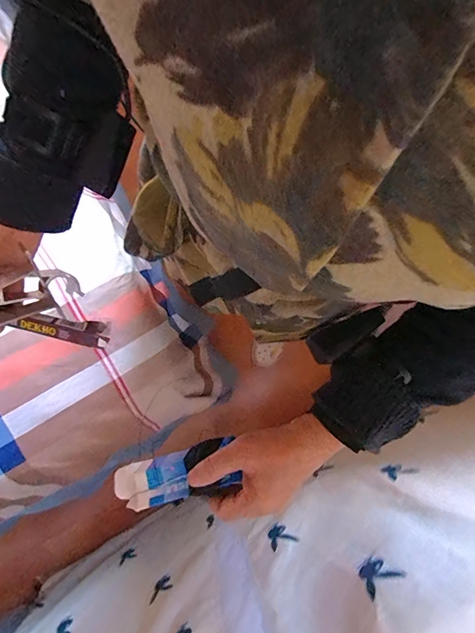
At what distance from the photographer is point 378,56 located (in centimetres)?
11.8

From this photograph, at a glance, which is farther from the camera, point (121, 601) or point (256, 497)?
point (121, 601)

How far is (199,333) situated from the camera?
990 mm

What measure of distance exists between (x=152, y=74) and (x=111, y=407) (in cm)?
68.0

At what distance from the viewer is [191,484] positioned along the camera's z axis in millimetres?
348

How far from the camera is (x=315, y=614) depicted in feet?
1.507

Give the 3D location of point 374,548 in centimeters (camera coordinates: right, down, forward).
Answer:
(17.8, 30.1, 49.5)

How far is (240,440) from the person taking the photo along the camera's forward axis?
1.104 ft

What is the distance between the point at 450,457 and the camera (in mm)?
603

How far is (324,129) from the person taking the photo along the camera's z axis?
14.9cm

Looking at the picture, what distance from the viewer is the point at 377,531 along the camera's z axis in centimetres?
52.9

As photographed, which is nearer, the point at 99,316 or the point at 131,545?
the point at 99,316

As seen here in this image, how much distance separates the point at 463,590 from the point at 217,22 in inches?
18.94

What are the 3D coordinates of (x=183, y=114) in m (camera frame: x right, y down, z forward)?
(-0.025, -0.094, 0.178)

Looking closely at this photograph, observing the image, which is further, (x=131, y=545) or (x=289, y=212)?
(x=131, y=545)

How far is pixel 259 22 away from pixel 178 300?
85.4 cm

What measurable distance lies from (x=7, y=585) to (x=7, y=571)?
3.9cm

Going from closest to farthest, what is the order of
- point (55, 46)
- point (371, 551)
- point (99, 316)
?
point (55, 46), point (371, 551), point (99, 316)

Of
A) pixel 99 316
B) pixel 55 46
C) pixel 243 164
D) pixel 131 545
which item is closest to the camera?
pixel 243 164

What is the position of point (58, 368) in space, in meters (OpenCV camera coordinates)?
(-0.344, 0.100, 0.734)

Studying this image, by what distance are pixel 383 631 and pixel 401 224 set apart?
0.405 meters

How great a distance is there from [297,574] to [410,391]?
1.291 ft

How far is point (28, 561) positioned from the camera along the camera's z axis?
1.194 meters
